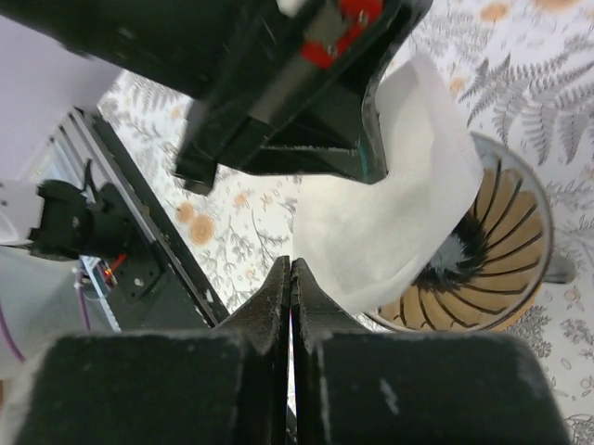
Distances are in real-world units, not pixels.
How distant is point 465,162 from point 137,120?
540mm

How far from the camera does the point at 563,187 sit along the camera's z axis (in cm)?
30.1

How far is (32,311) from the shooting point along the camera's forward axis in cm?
58.6

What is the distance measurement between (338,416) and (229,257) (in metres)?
0.417

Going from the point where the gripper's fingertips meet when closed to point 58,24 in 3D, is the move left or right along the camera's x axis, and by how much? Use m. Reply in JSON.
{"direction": "left", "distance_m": 0.055}

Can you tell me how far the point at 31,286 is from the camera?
1.982ft

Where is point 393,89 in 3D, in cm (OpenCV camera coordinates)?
(4.7, -6.5, 17.5)

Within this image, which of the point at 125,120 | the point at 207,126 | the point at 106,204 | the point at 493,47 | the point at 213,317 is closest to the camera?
the point at 207,126

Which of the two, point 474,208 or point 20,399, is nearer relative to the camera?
point 20,399

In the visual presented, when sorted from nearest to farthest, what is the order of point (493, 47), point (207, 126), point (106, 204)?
point (207, 126) → point (493, 47) → point (106, 204)

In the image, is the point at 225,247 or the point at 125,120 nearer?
the point at 225,247

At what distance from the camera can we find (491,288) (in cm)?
18.4

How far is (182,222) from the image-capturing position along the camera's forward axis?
484mm

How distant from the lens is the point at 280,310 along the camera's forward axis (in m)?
0.092

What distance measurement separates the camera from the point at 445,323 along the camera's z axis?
213 mm

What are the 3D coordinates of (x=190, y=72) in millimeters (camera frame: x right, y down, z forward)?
(-29, -42, 100)

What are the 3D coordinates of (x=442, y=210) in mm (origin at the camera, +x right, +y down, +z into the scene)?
(70, -6, 172)

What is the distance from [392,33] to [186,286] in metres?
0.427

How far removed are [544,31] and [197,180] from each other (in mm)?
373

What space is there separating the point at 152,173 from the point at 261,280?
0.821 ft

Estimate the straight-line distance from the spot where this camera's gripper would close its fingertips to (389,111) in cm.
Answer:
9.2

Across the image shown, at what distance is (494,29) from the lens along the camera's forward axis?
1.164 feet

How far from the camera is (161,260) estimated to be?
48.1 cm

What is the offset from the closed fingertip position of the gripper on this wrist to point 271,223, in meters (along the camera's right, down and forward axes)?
(-0.026, -0.017, 0.272)

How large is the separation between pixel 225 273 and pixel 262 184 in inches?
4.54

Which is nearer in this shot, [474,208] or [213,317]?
[474,208]

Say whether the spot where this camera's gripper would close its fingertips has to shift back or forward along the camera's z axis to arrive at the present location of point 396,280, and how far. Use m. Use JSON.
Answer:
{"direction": "forward", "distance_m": 0.027}
